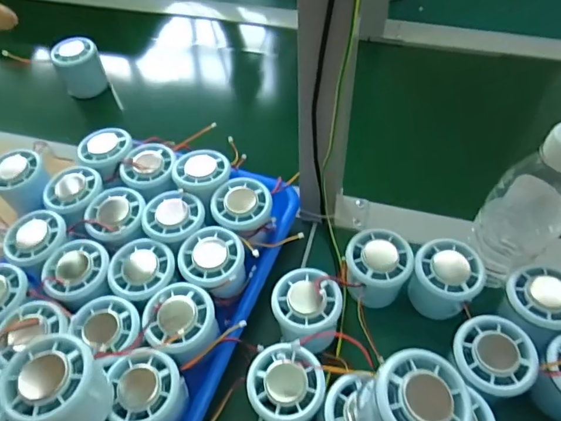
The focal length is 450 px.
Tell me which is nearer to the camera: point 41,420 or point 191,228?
point 41,420

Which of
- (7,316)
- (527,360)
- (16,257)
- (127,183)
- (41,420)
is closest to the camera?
(41,420)

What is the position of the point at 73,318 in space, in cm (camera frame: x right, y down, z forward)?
(-16.7, 8.7, 36.0)

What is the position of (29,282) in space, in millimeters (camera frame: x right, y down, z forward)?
(-220, 63, 391)

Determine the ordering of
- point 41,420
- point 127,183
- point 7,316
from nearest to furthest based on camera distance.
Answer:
point 41,420, point 7,316, point 127,183

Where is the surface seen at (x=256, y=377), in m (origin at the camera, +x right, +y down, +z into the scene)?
(-0.018, 0.125, 0.335)

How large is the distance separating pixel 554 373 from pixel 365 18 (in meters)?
0.518

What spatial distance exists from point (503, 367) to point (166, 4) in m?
0.988

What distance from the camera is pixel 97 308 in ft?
1.206

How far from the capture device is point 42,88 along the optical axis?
0.913 metres

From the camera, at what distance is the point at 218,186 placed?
428 millimetres

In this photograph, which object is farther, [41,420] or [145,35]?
[145,35]

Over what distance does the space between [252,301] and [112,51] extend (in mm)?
818

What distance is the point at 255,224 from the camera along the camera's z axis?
0.411 metres

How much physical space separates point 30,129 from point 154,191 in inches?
25.27

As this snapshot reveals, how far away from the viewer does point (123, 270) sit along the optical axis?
382 millimetres

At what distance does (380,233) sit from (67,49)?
18.32 inches

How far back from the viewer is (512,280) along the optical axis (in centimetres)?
36.4

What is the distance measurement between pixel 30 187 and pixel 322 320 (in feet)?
1.063

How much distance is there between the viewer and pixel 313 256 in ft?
1.479

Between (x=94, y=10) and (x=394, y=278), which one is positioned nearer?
(x=394, y=278)

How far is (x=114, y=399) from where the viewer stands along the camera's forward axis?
0.322m

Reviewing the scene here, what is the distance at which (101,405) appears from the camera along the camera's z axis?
1.031 feet
